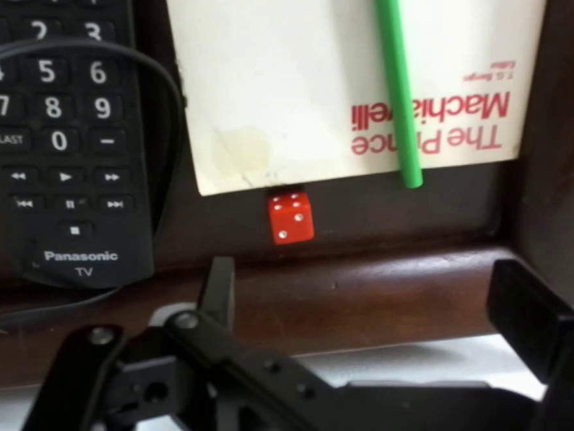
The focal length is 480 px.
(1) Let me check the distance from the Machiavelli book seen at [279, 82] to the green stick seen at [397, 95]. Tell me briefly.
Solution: About 4.2cm, straight-line.
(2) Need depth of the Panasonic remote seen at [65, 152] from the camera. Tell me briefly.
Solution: I'd estimate 15.1cm.
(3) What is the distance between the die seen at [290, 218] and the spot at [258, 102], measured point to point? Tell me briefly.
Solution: 4.7cm or so.
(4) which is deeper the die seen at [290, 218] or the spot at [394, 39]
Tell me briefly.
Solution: It would be the die seen at [290, 218].
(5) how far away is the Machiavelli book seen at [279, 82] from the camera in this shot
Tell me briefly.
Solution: Approximately 16.8cm.
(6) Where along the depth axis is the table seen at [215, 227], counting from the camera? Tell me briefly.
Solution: It's roughly 19.5cm from the lens.
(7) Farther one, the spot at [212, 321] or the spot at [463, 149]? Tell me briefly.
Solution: I think the spot at [463, 149].
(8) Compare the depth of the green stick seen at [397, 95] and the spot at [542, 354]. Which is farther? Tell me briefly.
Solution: The green stick seen at [397, 95] is farther.
